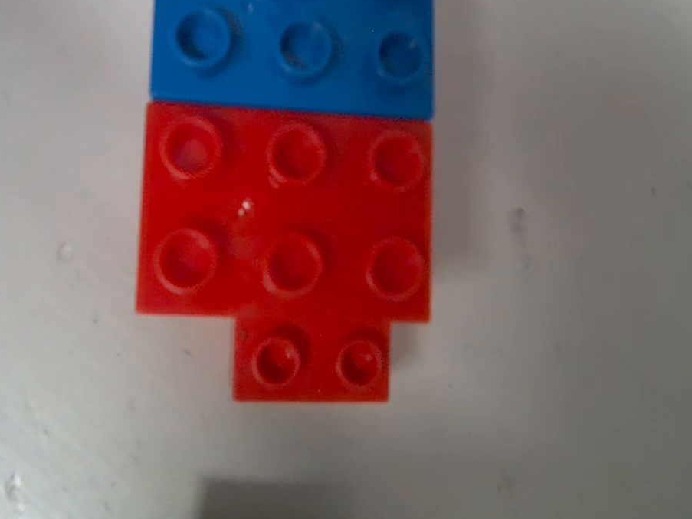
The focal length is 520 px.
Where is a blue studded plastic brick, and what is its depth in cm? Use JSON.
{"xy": [294, 5], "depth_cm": 8.2}
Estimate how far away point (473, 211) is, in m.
0.12
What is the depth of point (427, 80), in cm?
8.5
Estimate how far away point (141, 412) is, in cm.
10.9
